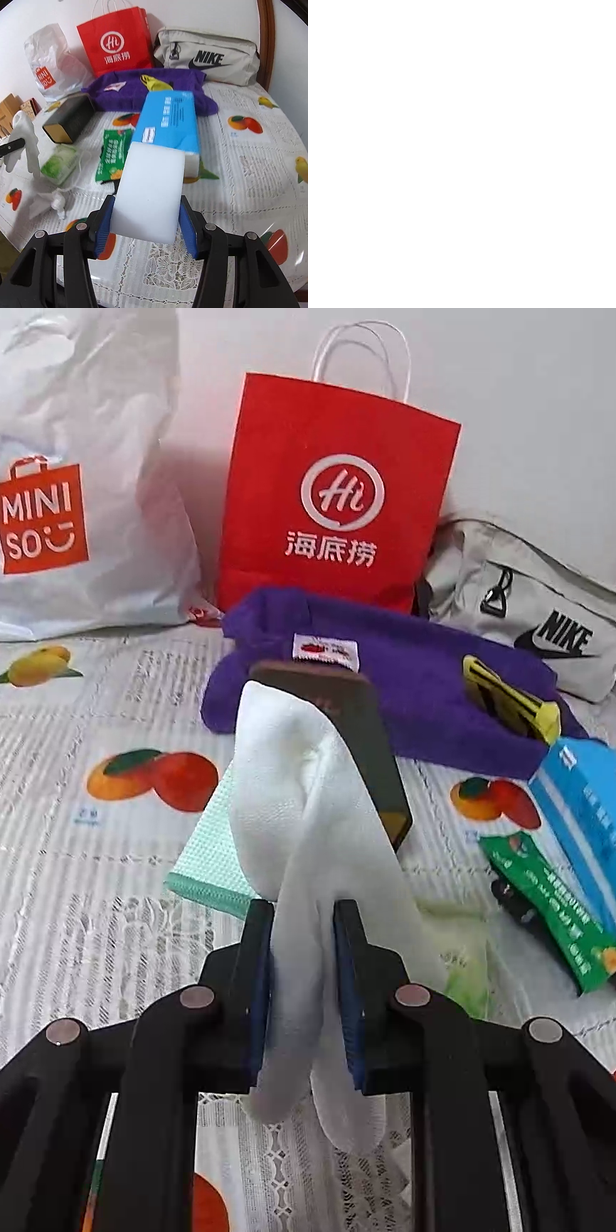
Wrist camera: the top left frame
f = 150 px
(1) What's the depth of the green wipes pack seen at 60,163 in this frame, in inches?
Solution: Maybe 8.8 in.
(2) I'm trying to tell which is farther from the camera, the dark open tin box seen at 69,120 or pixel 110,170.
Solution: The more distant is the dark open tin box seen at 69,120.
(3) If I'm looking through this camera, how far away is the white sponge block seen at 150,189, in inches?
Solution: 4.3 in, roughly.
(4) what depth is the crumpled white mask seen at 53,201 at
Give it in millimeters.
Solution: The camera is 185 mm from the crumpled white mask seen at 53,201.
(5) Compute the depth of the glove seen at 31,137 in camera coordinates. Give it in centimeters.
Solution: Its depth is about 19.6 cm.
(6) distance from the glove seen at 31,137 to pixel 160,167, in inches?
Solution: I'd say 9.6 in.
